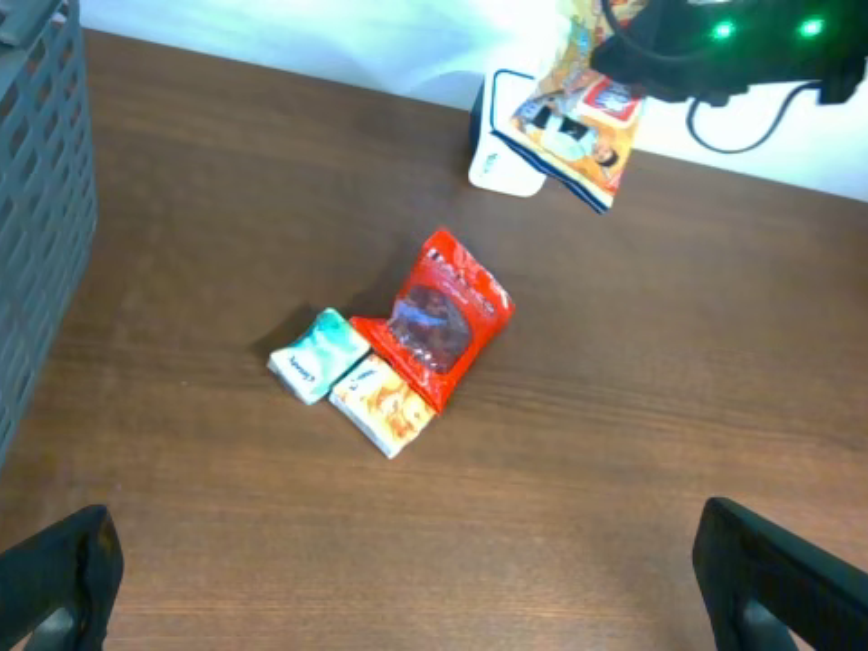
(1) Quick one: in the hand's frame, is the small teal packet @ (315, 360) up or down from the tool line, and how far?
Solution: Down by 16.7 centimeters
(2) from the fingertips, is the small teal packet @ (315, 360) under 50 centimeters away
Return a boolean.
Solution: True
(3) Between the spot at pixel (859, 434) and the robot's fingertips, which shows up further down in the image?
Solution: The robot's fingertips
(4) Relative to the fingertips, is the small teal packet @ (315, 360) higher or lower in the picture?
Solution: Higher
